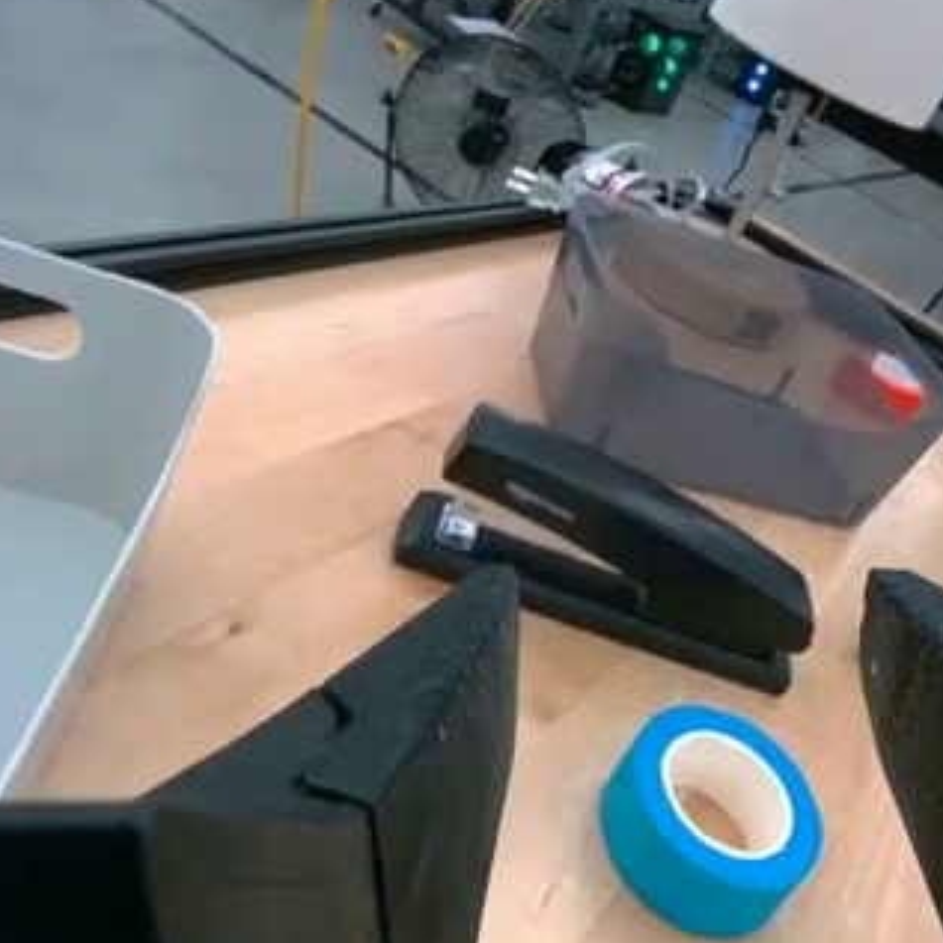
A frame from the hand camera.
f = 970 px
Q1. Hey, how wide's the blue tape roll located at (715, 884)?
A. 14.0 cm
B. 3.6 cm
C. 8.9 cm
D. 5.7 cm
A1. D

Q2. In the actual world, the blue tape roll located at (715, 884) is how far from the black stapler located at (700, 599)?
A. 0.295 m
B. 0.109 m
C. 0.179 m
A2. B

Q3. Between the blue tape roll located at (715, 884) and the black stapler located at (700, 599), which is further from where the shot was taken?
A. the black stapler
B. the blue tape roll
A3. A

